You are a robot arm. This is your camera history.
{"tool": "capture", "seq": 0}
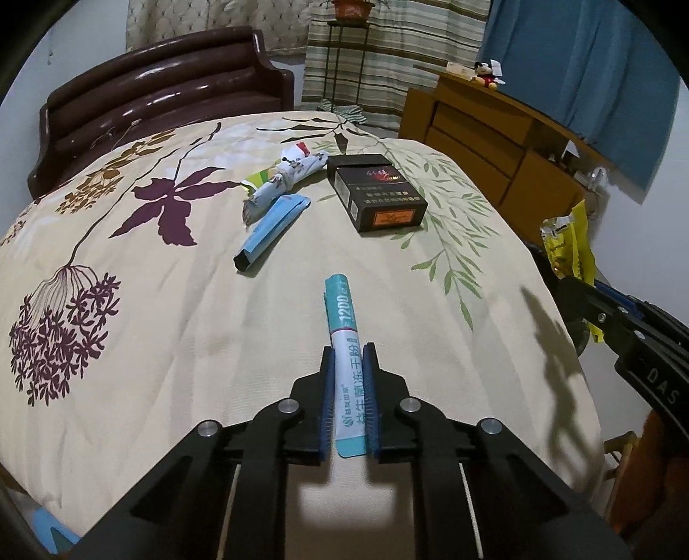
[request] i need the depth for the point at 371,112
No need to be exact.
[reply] 73 inches
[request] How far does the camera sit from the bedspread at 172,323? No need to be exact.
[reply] 5 inches
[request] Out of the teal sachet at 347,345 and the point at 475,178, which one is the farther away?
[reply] The point at 475,178
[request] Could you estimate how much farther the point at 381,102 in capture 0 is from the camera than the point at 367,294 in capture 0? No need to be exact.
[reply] 64 inches
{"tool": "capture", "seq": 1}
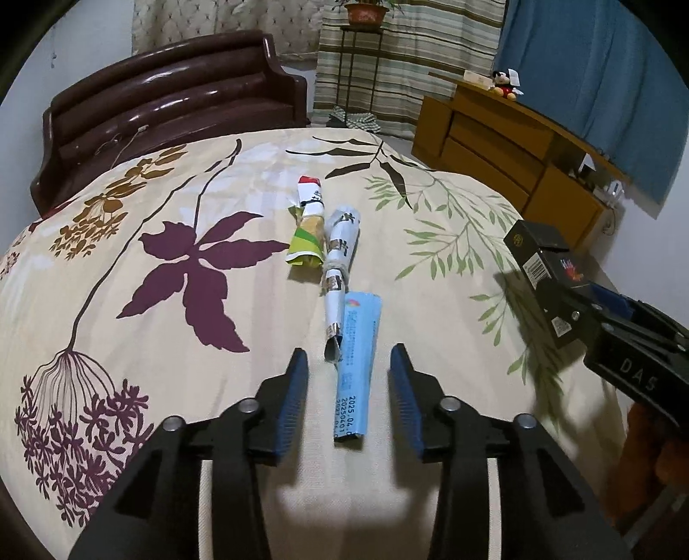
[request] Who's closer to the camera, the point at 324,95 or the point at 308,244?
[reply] The point at 308,244
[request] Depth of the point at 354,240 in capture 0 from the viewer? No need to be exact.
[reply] 7 inches
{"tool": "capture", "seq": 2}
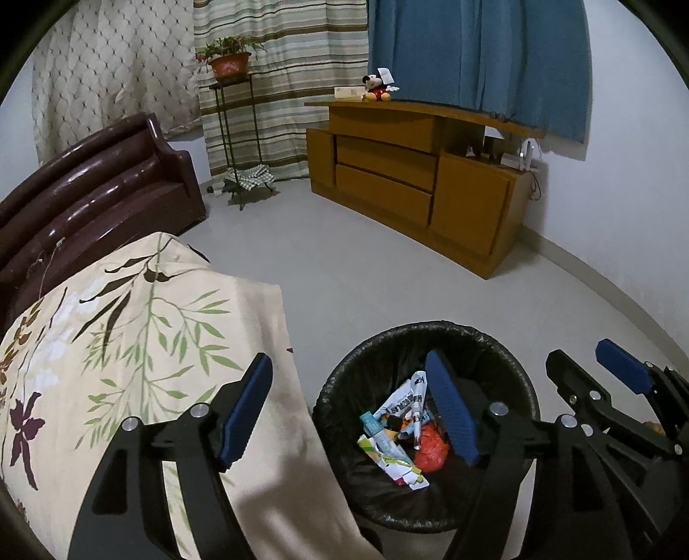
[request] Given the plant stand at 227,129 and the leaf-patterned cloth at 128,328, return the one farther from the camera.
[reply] The plant stand
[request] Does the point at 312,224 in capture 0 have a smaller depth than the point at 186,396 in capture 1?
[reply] No
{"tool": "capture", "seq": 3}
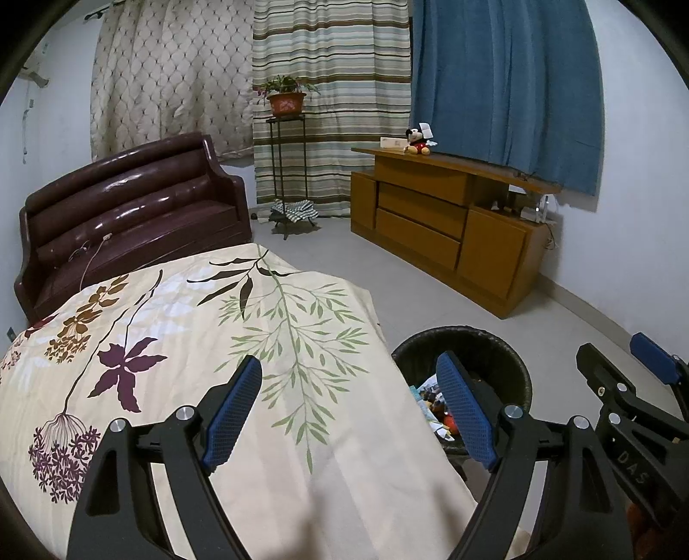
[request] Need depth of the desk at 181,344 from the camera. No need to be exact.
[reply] 11 inches
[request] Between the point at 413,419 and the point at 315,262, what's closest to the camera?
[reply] The point at 413,419
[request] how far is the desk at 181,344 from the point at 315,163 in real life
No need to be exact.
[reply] 84 inches
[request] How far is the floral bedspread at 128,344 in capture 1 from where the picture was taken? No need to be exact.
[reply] 5 inches
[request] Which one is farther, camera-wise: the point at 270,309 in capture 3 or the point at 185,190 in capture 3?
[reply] The point at 185,190 in capture 3
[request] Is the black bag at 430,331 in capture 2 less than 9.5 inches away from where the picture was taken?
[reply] No
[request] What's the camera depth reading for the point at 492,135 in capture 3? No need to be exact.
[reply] 50 inches
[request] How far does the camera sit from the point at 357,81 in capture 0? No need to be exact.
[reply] 63 inches
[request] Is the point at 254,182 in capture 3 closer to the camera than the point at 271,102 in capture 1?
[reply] No
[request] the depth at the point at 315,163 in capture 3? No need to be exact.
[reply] 81 inches
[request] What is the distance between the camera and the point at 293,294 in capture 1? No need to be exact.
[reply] 6 inches
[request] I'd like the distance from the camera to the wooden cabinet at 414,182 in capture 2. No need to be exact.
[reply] 45 inches
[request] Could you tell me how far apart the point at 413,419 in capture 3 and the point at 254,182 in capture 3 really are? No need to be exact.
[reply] 100 inches
